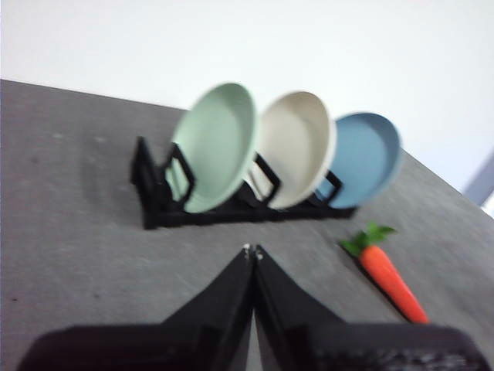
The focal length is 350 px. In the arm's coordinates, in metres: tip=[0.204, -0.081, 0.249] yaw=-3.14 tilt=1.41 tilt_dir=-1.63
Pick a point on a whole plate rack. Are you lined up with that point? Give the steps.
Whole plate rack: at (164, 210)
Where the gripper would land if lowered straight down: below the picture
Offset right in the picture: about -0.058 m
Offset up in the picture: about 0.302 m
Picture right, in the arm's axes = (cos(yaw), sin(yaw)) = (cos(-3.14), sin(-3.14)) = (-1.000, -0.002)
Picture up, in the arm's axes = (-sin(yaw), cos(yaw)) = (0.002, -1.000)
Move = offset right * picture right + offset up * picture up = -0.058 * (-1.000, -0.002) + 0.302 * (0.002, -1.000) = (0.059, -0.302) m
Goal = tip + move = (0.204, -0.081) + (0.059, -0.302) = (0.263, -0.383) m
Distance to move = sqrt(0.059^2 + (-0.302)^2) = 0.308 m
Lined up (within 0.02 m)? 0.308 >= 0.02, so no
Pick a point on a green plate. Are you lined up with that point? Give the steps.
Green plate: at (214, 135)
Where the gripper would land if lowered straight down: below the picture
Offset right in the picture: about -0.017 m
Offset up in the picture: about 0.419 m
Picture right, in the arm's axes = (cos(yaw), sin(yaw)) = (cos(-3.14), sin(-3.14)) = (-1.000, -0.002)
Picture up, in the arm's axes = (-sin(yaw), cos(yaw)) = (0.002, -1.000)
Move = offset right * picture right + offset up * picture up = -0.017 * (-1.000, -0.002) + 0.419 * (0.002, -1.000) = (0.018, -0.419) m
Goal = tip + move = (0.204, -0.081) + (0.018, -0.419) = (0.222, -0.500) m
Distance to move = sqrt(0.018^2 + (-0.419)^2) = 0.419 m
Lined up (within 0.02 m)? 0.419 >= 0.02, so no
